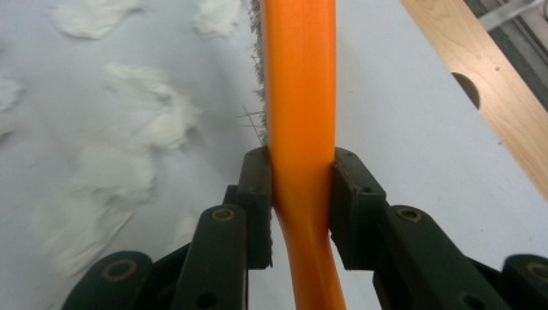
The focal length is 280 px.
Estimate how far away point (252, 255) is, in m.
0.08
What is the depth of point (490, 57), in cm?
29.9
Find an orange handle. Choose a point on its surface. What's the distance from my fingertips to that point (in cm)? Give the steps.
Where the fingertips would meet: at (295, 171), depth: about 11.2 cm
Orange handle: at (297, 21), depth: about 8.0 cm
Forward = object depth - fingertip depth = 8.0 - 11.2 = -3.2 cm
Right of the fingertips: about -0.2 cm
Down from the fingertips: about -4.5 cm
Distance = sqrt(forward^2 + right^2 + down^2) = sqrt((-3.2)^2 + (-0.2)^2 + (-4.5)^2) = 5.5 cm
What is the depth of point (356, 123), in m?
0.22
